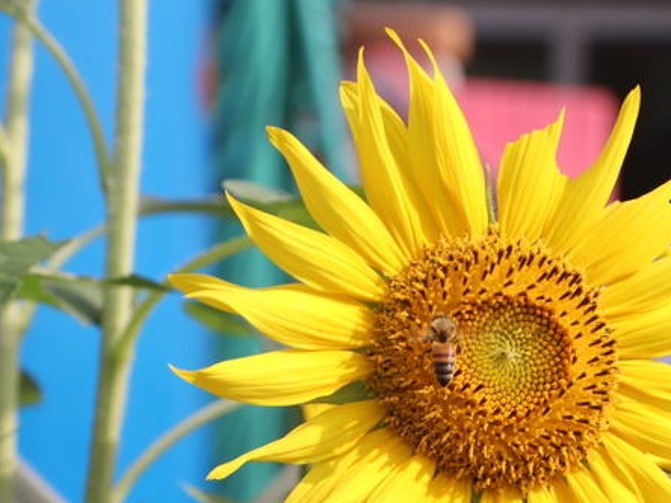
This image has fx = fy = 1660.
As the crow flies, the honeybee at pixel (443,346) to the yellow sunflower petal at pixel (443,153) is 1.4 in.
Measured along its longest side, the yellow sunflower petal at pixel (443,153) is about 1.5 in.
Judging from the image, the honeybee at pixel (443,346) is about 0.5 in long.
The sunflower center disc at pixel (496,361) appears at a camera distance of 12.9 in.
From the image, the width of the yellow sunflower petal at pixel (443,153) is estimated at 0.5 in.
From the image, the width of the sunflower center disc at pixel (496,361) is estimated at 1.8 in.
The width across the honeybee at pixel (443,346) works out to 0.2 in.
